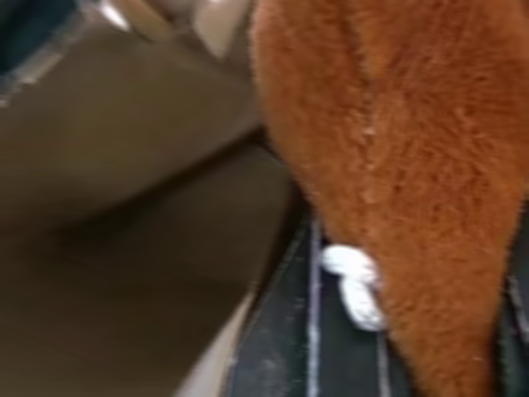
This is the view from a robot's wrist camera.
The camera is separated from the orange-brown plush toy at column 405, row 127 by 2.6 inches.
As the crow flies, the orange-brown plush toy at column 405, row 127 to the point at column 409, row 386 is 0.9 inches.
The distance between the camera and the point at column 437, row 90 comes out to 2.6 inches.
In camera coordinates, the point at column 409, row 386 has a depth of 2.5 inches.
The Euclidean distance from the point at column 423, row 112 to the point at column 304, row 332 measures 0.9 inches.
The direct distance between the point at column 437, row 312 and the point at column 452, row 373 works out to 0.2 inches.
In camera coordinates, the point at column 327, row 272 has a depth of 2.7 inches.
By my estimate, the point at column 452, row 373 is 2.5 inches from the camera.
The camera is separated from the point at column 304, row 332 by 2.6 inches.
